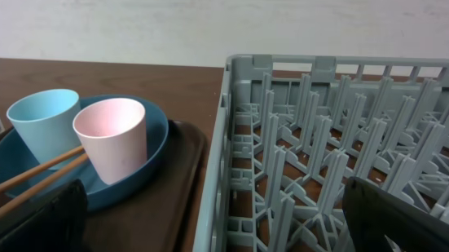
is the plate at <12, 159> to the right of the robot's gripper?
A: No
B: Yes
=> A: No
Are the fingers to the right of the pinkish-white cup?
A: No
B: Yes
=> B: Yes
Should the plate at <12, 159> go down or up in the frame in order to reach the pinkish-white cup?
A: up
B: down
=> A: up
Would the gripper fingertips overshoot the pinkish-white cup given a forward move of 10 cm?
A: No
B: Yes
=> A: No
